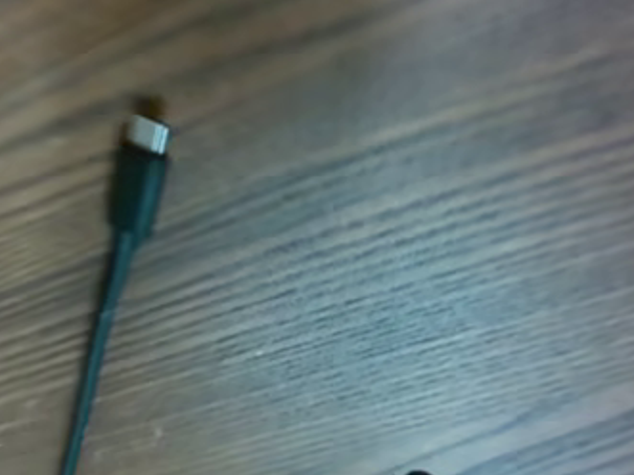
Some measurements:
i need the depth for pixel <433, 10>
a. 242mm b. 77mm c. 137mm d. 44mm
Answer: c
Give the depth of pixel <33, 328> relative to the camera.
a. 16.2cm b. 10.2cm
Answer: a
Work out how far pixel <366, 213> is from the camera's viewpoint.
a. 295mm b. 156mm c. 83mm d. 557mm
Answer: b
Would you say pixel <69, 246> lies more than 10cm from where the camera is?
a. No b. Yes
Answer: b
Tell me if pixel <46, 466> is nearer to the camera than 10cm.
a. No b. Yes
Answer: a
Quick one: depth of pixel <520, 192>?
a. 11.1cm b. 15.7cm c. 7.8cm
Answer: b
